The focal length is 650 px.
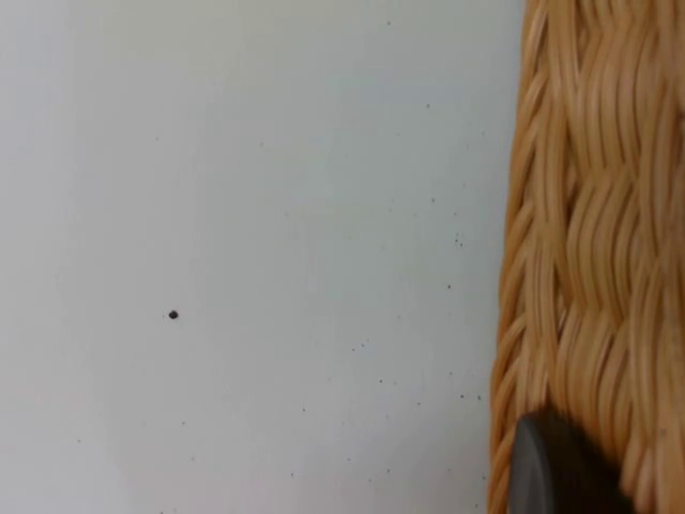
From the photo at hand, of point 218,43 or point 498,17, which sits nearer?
point 218,43

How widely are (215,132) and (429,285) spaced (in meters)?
0.079

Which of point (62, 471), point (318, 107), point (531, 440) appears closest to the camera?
point (531, 440)

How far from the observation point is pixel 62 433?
6.16 inches

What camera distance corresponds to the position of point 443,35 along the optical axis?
20.3 centimetres

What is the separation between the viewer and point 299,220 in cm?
18.2

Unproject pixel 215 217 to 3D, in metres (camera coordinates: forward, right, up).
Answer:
(0.171, -0.034, 0.013)

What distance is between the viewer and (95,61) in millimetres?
157

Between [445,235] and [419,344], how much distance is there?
0.115 ft

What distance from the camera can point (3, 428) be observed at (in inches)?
5.93

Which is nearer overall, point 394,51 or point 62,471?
point 62,471

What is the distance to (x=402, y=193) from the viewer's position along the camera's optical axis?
19.7 centimetres

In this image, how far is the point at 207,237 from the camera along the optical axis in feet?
0.559

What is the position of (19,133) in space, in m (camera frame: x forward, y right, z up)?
(0.150, -0.074, 0.031)

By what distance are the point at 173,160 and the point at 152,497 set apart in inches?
3.34

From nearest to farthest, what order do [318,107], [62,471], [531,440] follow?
[531,440]
[62,471]
[318,107]

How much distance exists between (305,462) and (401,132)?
100 millimetres

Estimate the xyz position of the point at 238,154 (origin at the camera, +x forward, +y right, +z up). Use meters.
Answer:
(0.174, -0.029, 0.030)

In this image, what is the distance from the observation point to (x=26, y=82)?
15.1 centimetres

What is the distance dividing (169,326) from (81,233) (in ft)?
0.101

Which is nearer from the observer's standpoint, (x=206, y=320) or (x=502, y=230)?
(x=206, y=320)

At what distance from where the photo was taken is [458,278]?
207 millimetres

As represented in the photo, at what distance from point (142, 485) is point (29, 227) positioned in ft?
0.225
